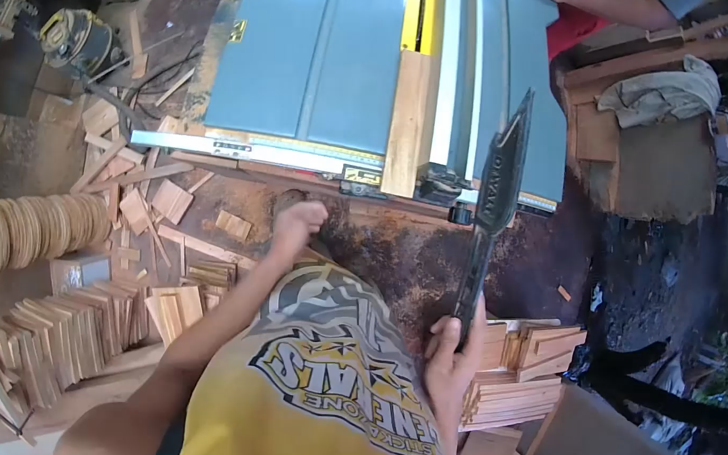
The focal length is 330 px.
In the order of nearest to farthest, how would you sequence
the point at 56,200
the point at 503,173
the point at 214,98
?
the point at 503,173 → the point at 214,98 → the point at 56,200

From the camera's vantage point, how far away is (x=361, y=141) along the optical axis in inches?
20.32

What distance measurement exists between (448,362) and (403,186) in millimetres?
267

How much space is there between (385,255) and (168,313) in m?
0.90

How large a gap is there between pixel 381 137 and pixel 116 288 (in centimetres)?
122.4

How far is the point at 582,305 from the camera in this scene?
1645 mm

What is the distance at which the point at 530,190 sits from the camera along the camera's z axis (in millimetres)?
568

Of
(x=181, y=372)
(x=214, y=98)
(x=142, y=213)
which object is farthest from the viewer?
(x=142, y=213)

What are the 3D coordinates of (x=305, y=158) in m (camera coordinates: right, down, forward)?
(-0.093, -0.110, 0.511)

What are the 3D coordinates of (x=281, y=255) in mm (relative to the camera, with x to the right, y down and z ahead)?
(-124, 42, 484)

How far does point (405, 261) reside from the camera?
142.9 centimetres

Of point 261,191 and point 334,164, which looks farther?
point 261,191

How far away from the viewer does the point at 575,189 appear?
1499mm

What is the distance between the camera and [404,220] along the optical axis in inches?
55.95

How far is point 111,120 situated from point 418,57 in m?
1.40

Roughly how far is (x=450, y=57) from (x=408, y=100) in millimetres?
101

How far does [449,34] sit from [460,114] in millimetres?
141

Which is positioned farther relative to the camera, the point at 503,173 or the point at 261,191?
the point at 261,191

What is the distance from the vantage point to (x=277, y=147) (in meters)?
0.50

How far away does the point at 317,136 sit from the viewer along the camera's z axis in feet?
1.66

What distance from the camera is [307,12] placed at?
0.48 m

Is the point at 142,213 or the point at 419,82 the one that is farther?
the point at 142,213

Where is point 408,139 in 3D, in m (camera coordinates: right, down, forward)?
(0.071, -0.138, 0.501)
